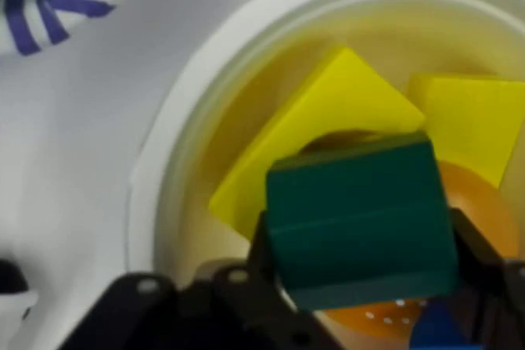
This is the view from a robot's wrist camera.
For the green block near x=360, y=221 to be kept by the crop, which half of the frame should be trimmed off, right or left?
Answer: left
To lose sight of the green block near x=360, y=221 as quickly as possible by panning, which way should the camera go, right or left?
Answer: left
